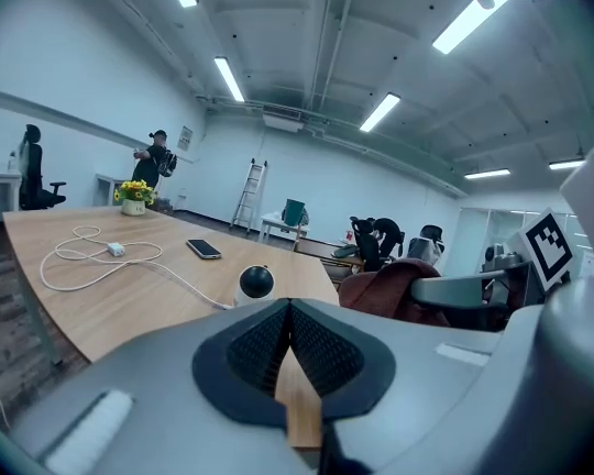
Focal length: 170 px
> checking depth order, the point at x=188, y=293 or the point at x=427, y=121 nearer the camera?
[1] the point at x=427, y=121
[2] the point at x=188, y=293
2
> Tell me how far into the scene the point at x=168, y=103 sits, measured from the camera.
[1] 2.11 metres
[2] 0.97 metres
1
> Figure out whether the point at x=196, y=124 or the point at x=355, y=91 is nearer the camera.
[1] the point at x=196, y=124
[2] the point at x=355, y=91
2
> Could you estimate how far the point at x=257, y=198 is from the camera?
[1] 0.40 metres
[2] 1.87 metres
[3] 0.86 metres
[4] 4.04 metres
4
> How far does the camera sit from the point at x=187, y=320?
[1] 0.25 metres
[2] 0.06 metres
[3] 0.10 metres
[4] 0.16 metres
1
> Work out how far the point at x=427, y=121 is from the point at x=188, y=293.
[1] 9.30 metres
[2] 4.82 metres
2
